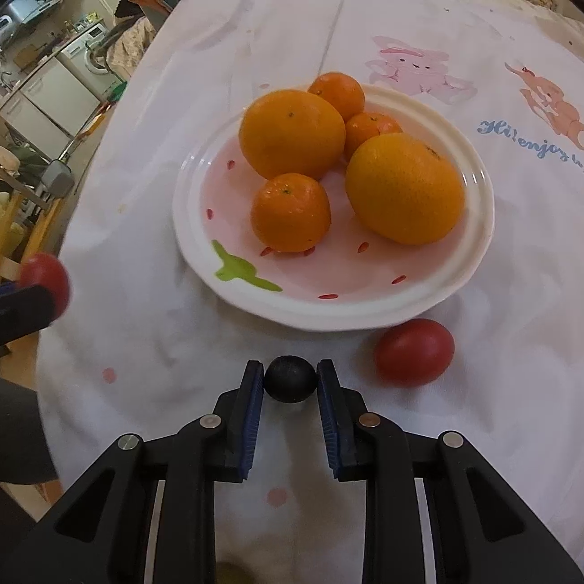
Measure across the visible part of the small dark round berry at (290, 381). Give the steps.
Real size ≈ 2.1 cm
Edge pixels: (288, 403), (293, 355)
Apparent size = √((293 - 288)² + (403 - 355)²) = 48 px
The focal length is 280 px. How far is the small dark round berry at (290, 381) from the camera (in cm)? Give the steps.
Depth = focal length · real size / apparent size = 280 · 2.1 / 48 = 12.2 cm
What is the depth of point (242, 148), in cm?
14.8
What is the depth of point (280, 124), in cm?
12.8
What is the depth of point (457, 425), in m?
0.10
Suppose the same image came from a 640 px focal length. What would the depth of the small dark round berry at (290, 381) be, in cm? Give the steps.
Depth = focal length · real size / apparent size = 640 · 2.1 / 48 = 28.0 cm
